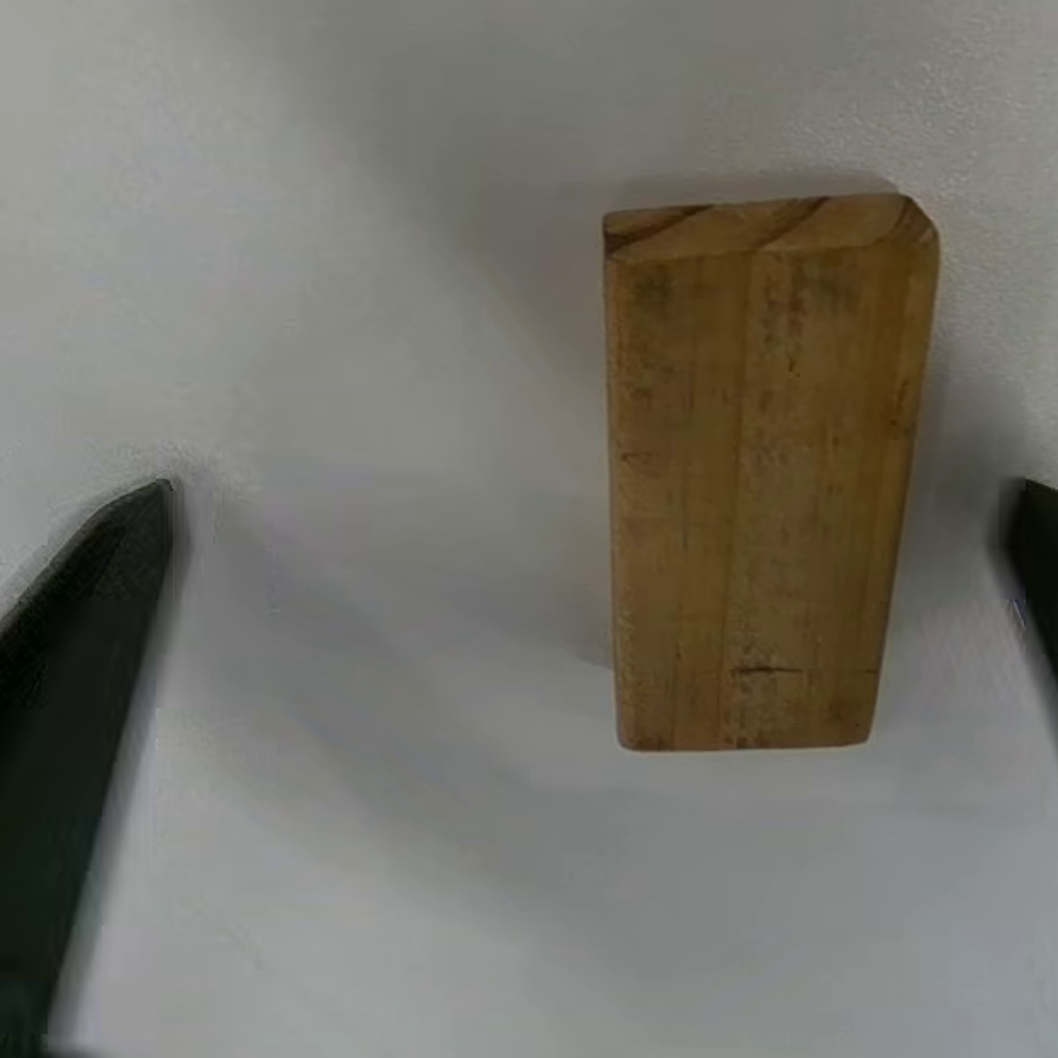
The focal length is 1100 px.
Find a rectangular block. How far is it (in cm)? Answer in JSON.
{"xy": [765, 292], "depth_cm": 9.6}
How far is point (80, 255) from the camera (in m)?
0.113
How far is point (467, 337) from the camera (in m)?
0.115
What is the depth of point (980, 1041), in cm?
17.1
